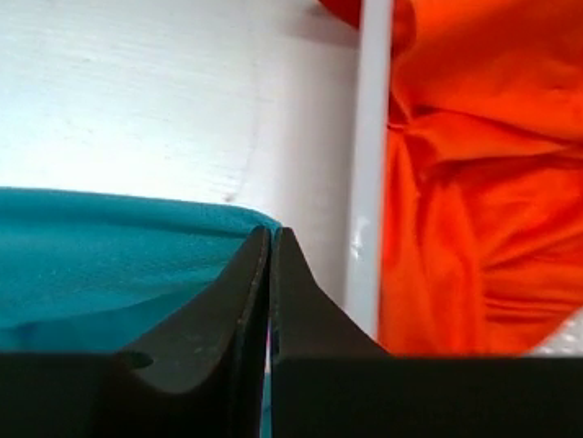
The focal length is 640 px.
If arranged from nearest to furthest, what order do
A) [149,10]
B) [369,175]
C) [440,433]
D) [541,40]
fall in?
1. [440,433]
2. [369,175]
3. [541,40]
4. [149,10]

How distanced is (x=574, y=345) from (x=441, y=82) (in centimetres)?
18.7

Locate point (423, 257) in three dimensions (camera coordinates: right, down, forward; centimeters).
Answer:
(7.0, 2.0, 33.7)

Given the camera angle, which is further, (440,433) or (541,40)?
(541,40)

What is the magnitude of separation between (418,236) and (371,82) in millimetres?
95

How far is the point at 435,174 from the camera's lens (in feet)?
1.15

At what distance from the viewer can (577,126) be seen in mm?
351

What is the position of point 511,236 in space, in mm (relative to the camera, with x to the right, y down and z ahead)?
(126, 9, 364)

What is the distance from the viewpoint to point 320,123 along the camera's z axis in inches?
15.17

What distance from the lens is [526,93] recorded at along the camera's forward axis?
344mm

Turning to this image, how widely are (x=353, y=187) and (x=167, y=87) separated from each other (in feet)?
0.48

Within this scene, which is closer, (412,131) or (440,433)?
(440,433)

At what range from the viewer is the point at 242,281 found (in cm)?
11.0

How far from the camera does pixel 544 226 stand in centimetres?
37.1

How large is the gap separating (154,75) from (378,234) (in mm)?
172

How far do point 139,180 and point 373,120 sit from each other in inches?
5.52

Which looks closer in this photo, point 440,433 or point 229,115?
point 440,433

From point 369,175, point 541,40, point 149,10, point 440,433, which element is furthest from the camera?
point 149,10

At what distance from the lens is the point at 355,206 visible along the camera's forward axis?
27.6 centimetres

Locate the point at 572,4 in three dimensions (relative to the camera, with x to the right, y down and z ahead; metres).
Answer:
(0.138, -0.105, 0.304)

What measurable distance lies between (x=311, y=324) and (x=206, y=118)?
0.953ft

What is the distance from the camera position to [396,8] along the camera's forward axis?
293 mm

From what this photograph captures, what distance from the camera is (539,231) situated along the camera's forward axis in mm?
369
